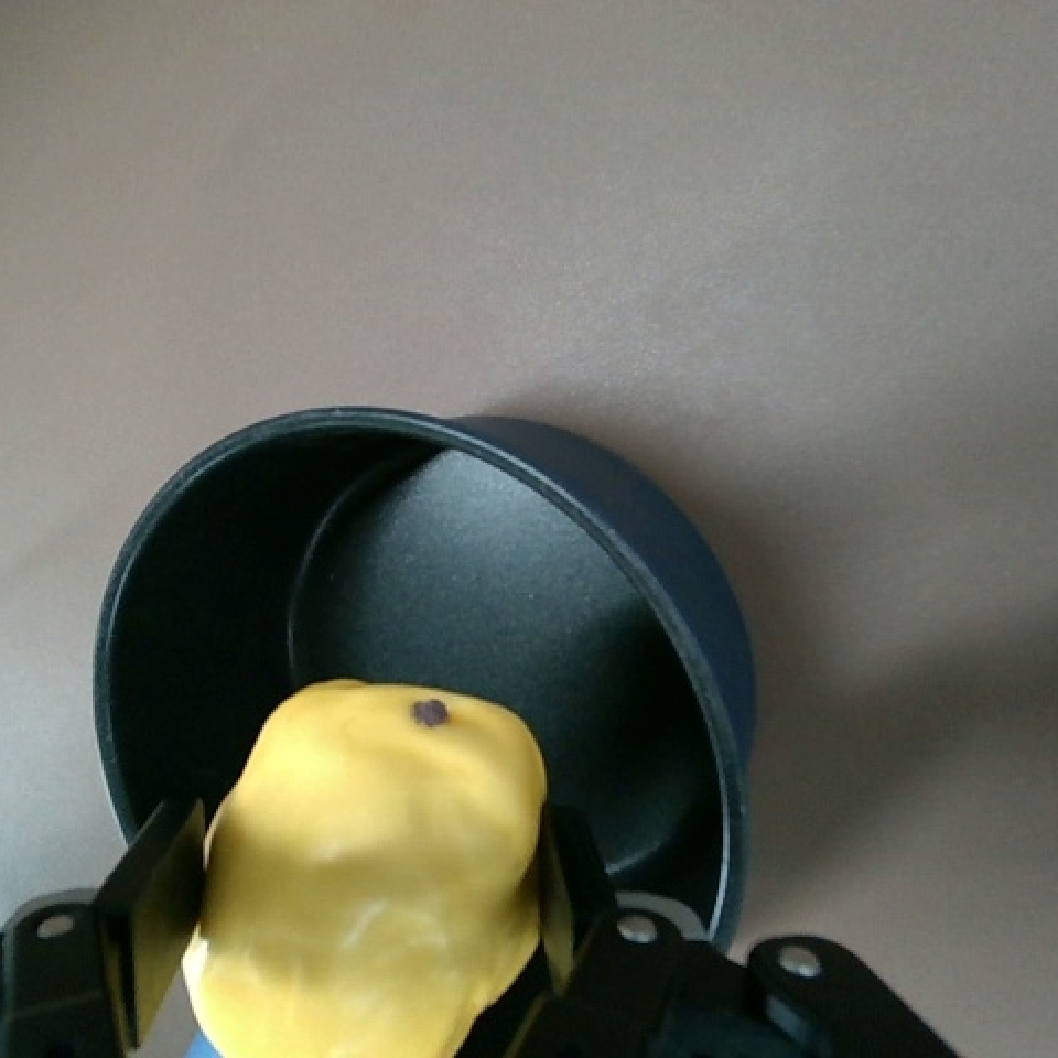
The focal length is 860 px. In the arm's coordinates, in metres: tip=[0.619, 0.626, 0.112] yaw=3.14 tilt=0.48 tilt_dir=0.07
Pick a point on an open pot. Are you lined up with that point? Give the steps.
Open pot: pixel (448, 618)
Spot straight below the gripper: (376, 842)
Gap right in the picture ≈ -0.032 m (measured in the arm's xy plane; from this camera angle, the point appears right of the landing spot)
Gap up in the picture ≈ 0.018 m
Picture right, in the arm's axes = (cos(yaw), sin(yaw)) = (cos(3.14), sin(3.14)) = (-1.000, 0.002)
Picture up, in the arm's axes = (-sin(yaw), cos(yaw)) = (-0.002, -1.000)
Move = gap right × picture right + gap up × picture up = -0.032 × (-1.000, 0.002) + 0.018 × (-0.002, -1.000) = (0.032, -0.018) m
Target = tip + move = (0.619, 0.626) + (0.032, -0.018) = (0.651, 0.608) m
Length of the move = √(0.032² + (-0.018)²) = 0.037 m
Lined up (within 0.02 m)? 0.037 ≥ 0.02, so no
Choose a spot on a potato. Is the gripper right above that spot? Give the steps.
Potato: pixel (362, 882)
Spot straight below the gripper: (376, 842)
Gap right in the picture ≈ 0.013 m
Gap up in the picture ≈ 0.008 m (measured in the arm's xy plane; from this camera angle, the point appears below the landing spot)
Picture right, in the arm's axes = (cos(yaw), sin(yaw)) = (cos(3.14), sin(3.14)) = (-1.000, 0.002)
Picture up, in the arm's axes = (-sin(yaw), cos(yaw)) = (-0.002, -1.000)
Move = gap right × picture right + gap up × picture up = 0.013 × (-1.000, 0.002) + 0.008 × (-0.002, -1.000) = (-0.013, -0.008) m
Target = tip + move = (0.619, 0.626) + (-0.013, -0.008) = (0.606, 0.618) m
Length of the move = √((-0.013)² + (-0.008)²) = 0.015 m
Lined up (within 0.02 m)? 0.015 < 0.02, so yes
